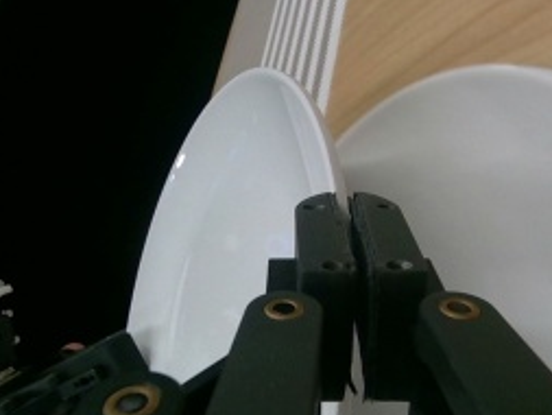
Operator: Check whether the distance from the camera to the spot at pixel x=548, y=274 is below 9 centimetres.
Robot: no
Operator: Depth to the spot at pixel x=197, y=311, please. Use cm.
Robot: 23.8 centimetres
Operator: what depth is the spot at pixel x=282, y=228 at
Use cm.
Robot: 18.2 centimetres
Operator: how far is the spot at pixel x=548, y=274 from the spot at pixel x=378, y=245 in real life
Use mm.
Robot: 77 millimetres
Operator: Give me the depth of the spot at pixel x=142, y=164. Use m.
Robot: 1.234 metres
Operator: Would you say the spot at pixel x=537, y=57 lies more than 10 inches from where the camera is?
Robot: no
